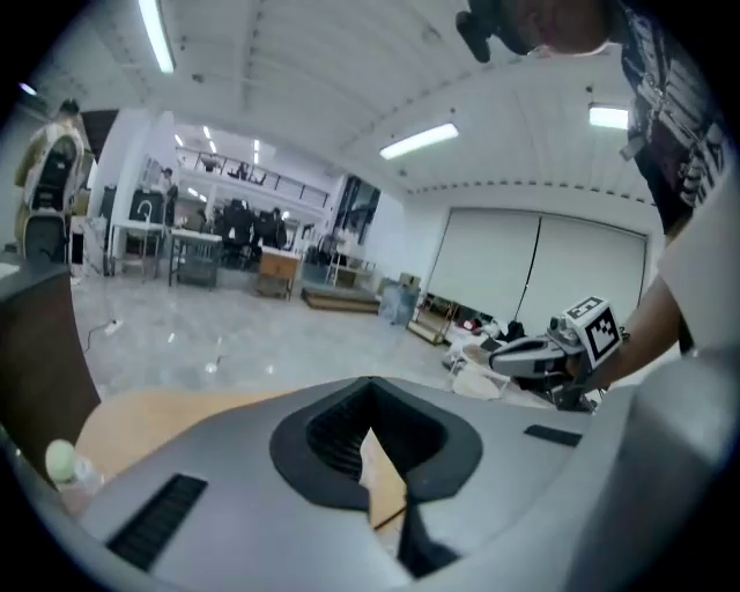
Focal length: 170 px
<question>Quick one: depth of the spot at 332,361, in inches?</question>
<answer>I'd estimate 63.4 inches.</answer>
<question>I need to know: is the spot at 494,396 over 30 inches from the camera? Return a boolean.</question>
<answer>True</answer>
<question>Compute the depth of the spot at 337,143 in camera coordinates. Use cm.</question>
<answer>About 255.2 centimetres from the camera.</answer>
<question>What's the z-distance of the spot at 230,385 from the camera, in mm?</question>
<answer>907 millimetres.</answer>
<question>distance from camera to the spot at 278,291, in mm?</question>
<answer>I'd estimate 2861 millimetres.</answer>
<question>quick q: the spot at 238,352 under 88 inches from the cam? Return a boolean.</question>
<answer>True</answer>
